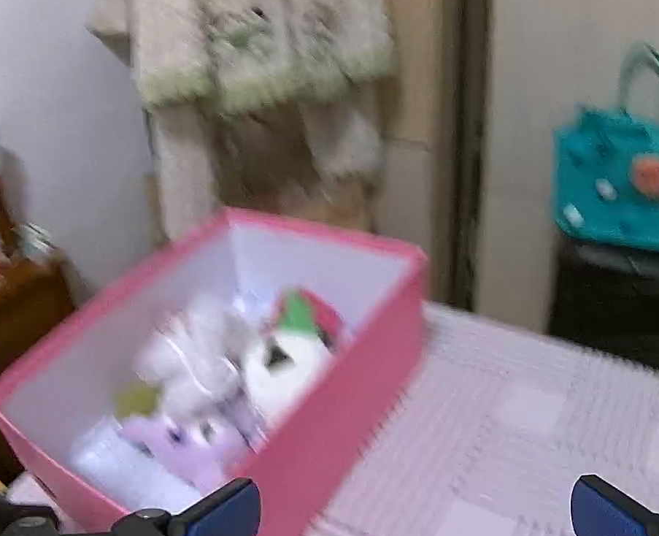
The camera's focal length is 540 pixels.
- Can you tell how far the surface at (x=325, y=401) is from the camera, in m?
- 0.305 meters
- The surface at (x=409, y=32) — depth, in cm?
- 119.4 centimeters
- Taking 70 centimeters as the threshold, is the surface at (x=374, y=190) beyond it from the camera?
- Yes
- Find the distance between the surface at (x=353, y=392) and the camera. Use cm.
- 34.0 centimeters
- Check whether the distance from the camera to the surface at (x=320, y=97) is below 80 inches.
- Yes
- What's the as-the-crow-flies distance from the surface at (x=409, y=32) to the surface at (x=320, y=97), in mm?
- 281 millimeters
